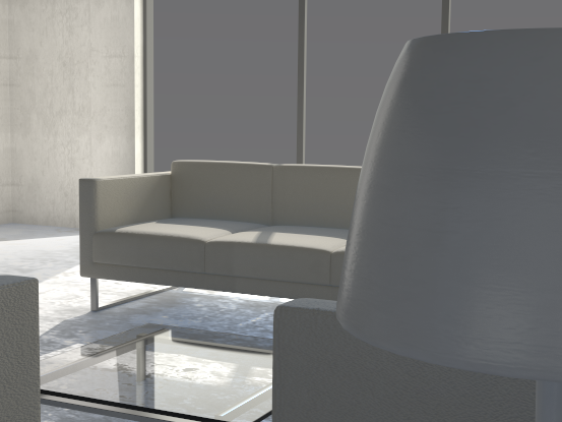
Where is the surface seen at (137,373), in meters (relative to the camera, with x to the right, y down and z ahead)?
(-0.38, 0.43, 2.40)

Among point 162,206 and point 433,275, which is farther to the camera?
point 162,206

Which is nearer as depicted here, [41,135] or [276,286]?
[276,286]

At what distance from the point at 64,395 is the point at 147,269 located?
5.50 ft

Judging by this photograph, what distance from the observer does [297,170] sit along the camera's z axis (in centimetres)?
419

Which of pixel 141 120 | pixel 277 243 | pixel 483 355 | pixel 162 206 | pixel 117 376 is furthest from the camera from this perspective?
pixel 141 120

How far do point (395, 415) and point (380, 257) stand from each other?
0.71m

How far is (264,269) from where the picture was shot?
11.9ft

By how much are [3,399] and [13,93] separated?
6099 mm

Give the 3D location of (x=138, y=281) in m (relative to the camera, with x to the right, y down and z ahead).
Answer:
(-0.61, 0.30, 3.92)

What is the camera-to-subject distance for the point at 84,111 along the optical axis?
6.93m

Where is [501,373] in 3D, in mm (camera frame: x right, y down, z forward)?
(135, 100, 547)

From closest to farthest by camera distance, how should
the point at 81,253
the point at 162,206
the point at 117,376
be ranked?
the point at 117,376, the point at 81,253, the point at 162,206

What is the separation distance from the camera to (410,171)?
60 cm

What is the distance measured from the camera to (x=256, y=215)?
170 inches

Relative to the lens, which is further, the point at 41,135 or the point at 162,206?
the point at 41,135

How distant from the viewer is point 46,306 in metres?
4.16

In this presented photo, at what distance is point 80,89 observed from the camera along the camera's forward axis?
6928mm

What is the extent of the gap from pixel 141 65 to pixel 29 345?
17.8ft

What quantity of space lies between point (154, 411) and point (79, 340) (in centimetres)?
150

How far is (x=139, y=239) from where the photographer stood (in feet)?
12.7

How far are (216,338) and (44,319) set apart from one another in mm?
1356

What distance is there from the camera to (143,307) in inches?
163
